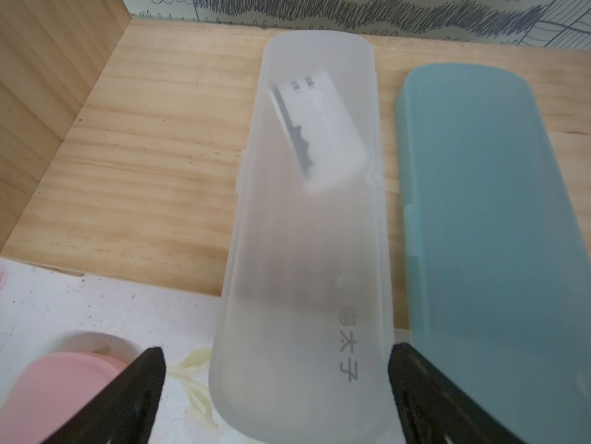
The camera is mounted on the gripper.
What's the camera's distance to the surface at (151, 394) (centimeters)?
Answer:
About 8.7cm
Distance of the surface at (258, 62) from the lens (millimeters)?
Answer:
About 186mm
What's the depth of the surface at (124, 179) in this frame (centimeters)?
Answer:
About 14.6cm
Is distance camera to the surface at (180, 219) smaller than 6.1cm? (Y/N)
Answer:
N
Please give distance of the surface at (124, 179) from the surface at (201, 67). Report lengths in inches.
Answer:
About 3.9in
